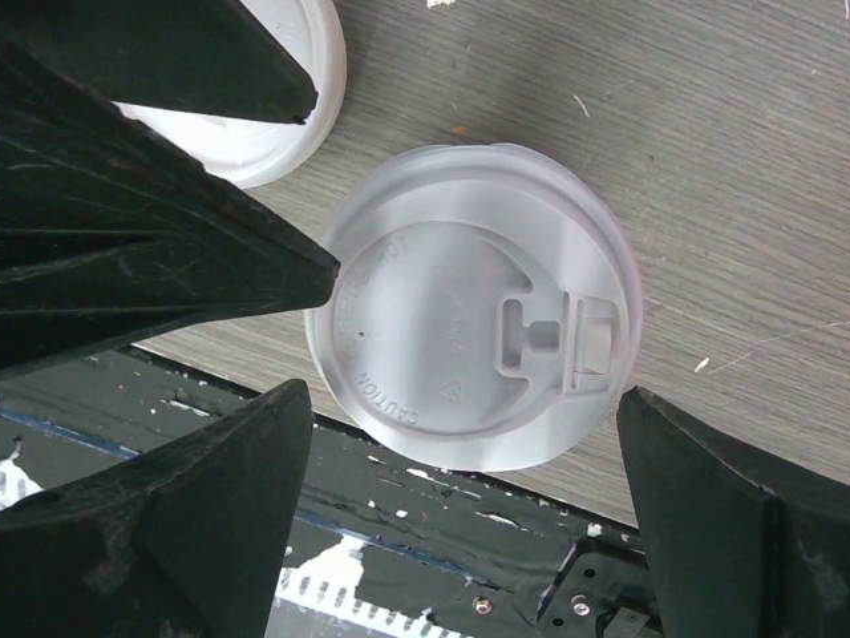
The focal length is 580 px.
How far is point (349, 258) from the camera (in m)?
0.14
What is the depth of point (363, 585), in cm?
32.4
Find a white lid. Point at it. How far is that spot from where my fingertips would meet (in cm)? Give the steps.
Where the fingertips would meet: pixel (463, 396), depth: about 14.9 cm
White lid: pixel (472, 332), depth: about 14.0 cm
Forward = object depth - fingertip depth = 14.0 - 14.9 = -0.9 cm
Right of the fingertips: about 0.2 cm
Down from the fingertips: about -1.6 cm
Distance = sqrt(forward^2 + right^2 + down^2) = sqrt((-0.9)^2 + 0.2^2 + (-1.6)^2) = 1.8 cm
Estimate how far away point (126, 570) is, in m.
0.07
